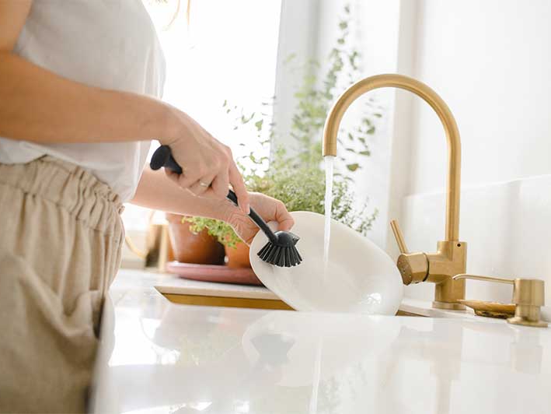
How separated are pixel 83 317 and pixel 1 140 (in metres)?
0.14

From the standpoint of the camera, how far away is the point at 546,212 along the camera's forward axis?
2.76ft

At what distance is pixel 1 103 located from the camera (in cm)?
37

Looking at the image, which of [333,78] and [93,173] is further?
[333,78]

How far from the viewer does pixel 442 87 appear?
1189 millimetres

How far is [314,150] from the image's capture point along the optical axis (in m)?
1.56

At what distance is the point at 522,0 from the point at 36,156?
0.88 metres

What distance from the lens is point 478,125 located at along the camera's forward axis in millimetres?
1048

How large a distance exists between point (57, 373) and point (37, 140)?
17 cm

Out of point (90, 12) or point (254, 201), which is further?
point (254, 201)

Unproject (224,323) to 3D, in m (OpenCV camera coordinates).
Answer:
(-0.05, 0.11, 0.53)

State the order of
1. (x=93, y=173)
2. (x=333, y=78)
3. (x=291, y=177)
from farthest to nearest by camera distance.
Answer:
1. (x=333, y=78)
2. (x=291, y=177)
3. (x=93, y=173)

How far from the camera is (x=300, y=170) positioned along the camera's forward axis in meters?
1.34

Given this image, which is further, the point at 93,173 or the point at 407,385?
the point at 93,173

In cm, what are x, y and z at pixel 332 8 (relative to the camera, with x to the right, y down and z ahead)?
(19, -66, 184)

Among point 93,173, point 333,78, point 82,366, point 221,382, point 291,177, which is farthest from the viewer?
point 333,78

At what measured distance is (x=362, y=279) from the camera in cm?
91

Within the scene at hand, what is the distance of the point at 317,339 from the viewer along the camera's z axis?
48 centimetres

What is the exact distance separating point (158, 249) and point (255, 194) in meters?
1.07

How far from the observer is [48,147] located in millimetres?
425

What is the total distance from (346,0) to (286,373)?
61.7 inches

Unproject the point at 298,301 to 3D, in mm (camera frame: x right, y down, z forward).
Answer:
(36, 146, 849)

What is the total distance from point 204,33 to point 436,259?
3.92 feet
